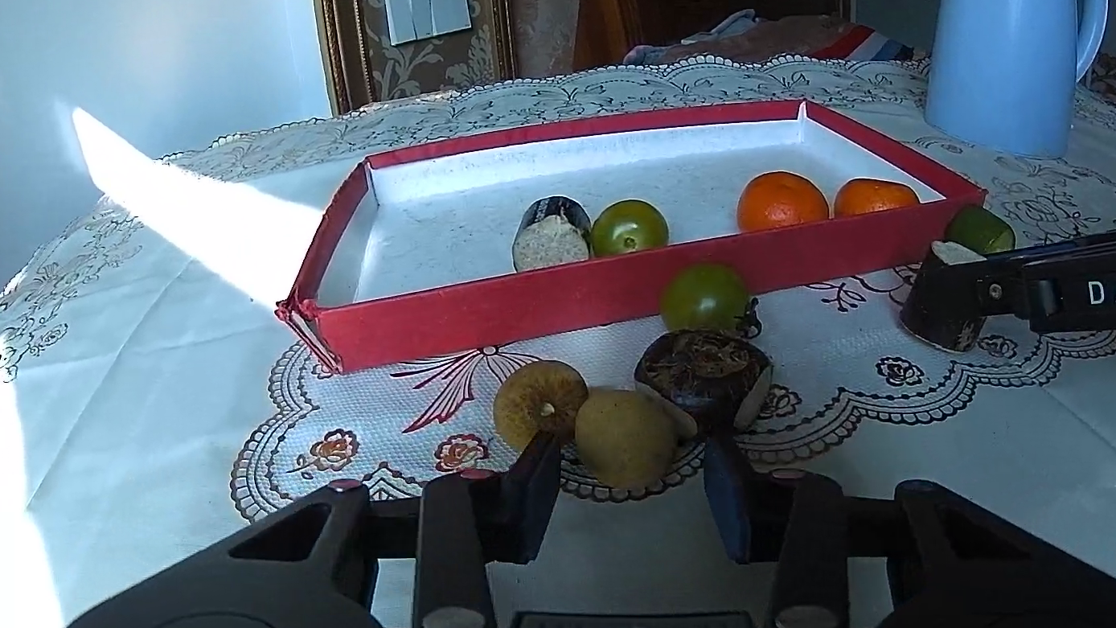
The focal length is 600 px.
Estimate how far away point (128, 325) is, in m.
0.253
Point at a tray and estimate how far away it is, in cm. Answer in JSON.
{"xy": [408, 264], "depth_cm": 29.6}
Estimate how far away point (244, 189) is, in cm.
43.3
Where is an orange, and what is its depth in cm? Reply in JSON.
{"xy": [774, 199], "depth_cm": 26.3}
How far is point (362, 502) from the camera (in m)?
0.088
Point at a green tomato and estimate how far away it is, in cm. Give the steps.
Location: (631, 225)
Endpoints: (591, 232), (664, 219)
Apparent size = √((664 - 591)² + (232 - 219)²) = 74 px
Actual size ≈ 3.2 cm
Depth = focal length × actual size / apparent size = 600 × 3.2 / 74 = 25.9 cm
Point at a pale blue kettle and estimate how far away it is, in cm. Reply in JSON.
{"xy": [1015, 43], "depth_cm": 40.0}
